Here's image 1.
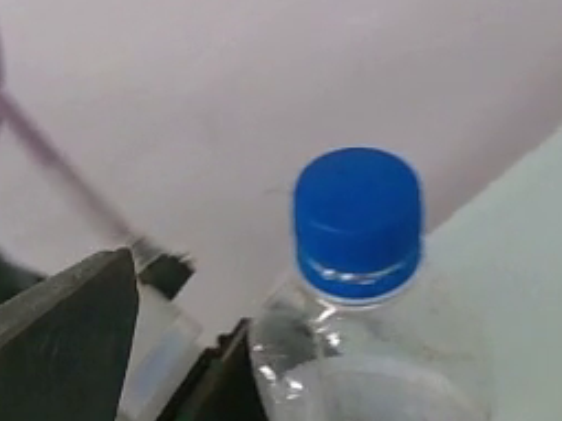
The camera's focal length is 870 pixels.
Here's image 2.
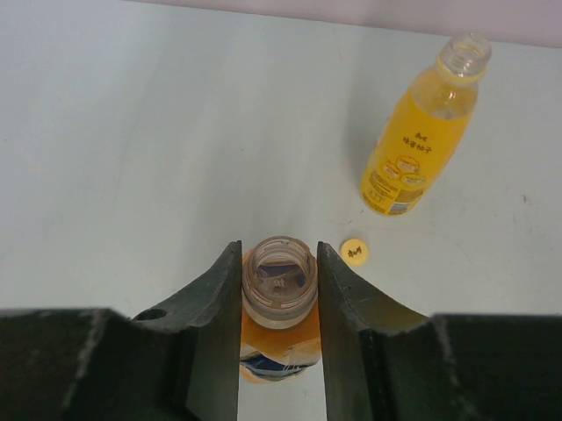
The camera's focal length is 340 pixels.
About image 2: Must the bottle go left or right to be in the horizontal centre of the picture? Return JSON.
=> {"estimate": "left"}
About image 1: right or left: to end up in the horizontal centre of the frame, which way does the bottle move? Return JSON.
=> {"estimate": "left"}
